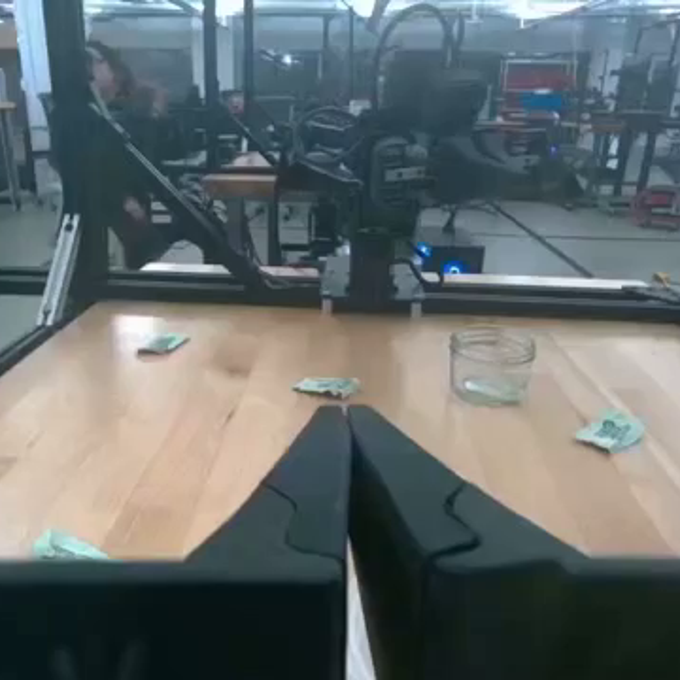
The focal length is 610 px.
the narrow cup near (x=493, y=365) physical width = 67 millimeters
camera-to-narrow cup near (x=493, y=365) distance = 516 millimeters
